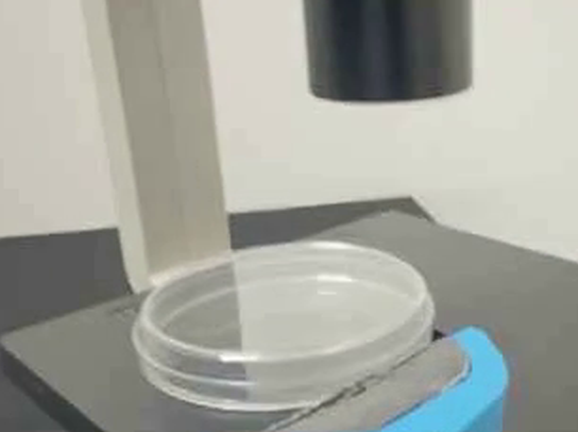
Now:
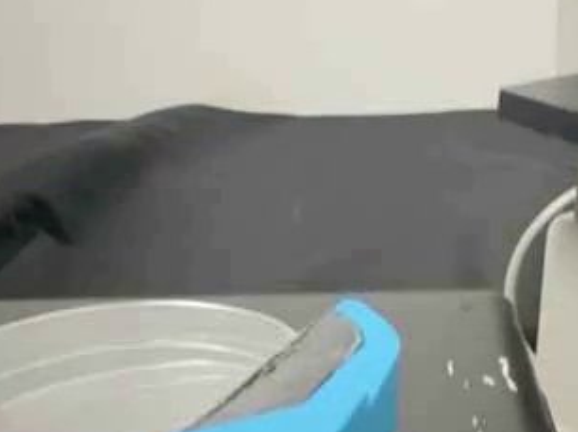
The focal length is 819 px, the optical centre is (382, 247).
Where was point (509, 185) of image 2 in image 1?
hidden
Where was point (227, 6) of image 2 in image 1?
out of view
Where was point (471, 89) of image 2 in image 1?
hidden
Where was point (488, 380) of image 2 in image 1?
out of view
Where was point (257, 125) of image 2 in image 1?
out of view
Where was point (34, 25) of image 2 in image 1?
out of view
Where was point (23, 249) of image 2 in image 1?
out of view
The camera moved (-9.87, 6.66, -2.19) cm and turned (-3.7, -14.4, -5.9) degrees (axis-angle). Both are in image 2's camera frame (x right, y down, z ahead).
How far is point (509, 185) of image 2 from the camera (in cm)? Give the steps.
Match in image 1: hidden, so can't triangulate
Depth by eye ≈ 77.0 cm
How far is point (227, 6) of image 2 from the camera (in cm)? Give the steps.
Match in image 1: out of view, so can't triangulate
Depth by eye ≈ 106.4 cm
